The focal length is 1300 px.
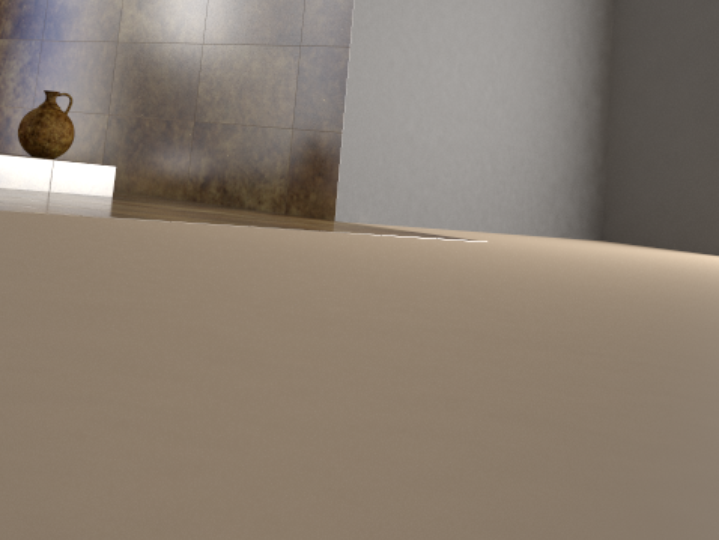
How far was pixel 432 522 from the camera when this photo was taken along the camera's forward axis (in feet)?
2.36

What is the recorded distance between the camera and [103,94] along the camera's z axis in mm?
6357

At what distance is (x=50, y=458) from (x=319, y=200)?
481cm

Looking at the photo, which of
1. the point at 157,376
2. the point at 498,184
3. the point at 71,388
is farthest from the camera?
the point at 498,184

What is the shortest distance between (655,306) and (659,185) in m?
4.73

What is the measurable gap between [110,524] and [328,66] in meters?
4.97

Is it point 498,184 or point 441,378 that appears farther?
point 498,184

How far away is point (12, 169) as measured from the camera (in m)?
4.90

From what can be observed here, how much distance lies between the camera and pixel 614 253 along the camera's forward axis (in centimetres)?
546

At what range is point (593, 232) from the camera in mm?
7264

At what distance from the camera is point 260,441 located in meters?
0.86

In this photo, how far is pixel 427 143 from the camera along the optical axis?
235 inches

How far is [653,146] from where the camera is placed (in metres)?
7.17

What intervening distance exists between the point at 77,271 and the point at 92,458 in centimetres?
113

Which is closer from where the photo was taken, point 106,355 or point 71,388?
point 71,388

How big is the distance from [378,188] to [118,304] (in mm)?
4224

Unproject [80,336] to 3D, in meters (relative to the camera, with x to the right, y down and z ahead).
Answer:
(-0.25, 0.06, 1.22)

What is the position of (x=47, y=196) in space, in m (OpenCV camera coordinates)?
(-1.08, -0.24, 4.57)

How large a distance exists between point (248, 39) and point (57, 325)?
464cm

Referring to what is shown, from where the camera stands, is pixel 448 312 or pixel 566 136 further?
pixel 566 136

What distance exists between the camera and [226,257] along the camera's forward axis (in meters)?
2.50

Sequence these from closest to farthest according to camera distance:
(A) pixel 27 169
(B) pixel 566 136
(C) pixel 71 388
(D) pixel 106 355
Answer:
1. (C) pixel 71 388
2. (D) pixel 106 355
3. (A) pixel 27 169
4. (B) pixel 566 136

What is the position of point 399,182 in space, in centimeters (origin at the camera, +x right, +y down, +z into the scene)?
(18, -37, 582)
